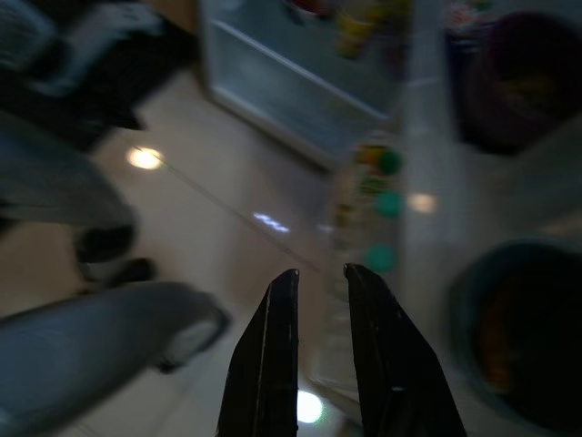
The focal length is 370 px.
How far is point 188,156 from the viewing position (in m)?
1.018

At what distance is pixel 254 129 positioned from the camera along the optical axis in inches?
41.78

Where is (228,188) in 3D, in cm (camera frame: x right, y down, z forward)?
(-17.0, -6.7, 99.2)

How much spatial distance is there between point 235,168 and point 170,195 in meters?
0.185

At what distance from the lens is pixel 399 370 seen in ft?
0.228

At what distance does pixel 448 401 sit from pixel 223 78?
3.284 feet

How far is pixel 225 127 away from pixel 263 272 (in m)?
0.435

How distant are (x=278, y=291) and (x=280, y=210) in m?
0.888

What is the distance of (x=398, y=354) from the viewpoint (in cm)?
7.3

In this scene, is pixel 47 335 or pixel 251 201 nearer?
pixel 47 335

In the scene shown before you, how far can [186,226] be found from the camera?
948 millimetres

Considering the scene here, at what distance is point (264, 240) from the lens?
37.33 inches

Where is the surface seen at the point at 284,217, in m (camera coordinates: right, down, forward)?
(-0.020, 0.011, 0.973)

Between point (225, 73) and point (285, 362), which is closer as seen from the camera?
point (285, 362)

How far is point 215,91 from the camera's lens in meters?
1.013

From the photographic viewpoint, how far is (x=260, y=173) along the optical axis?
101.5cm

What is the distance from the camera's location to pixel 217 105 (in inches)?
42.41

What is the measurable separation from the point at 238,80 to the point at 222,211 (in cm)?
34.1

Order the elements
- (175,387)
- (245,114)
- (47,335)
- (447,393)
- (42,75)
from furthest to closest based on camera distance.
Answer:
(245,114) > (175,387) > (42,75) > (47,335) > (447,393)

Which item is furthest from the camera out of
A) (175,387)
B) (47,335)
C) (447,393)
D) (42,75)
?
(175,387)

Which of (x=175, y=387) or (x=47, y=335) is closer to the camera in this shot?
(x=47, y=335)

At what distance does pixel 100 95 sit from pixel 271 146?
25.10 inches

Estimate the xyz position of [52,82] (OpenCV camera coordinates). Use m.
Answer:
(-0.263, -0.143, 0.403)
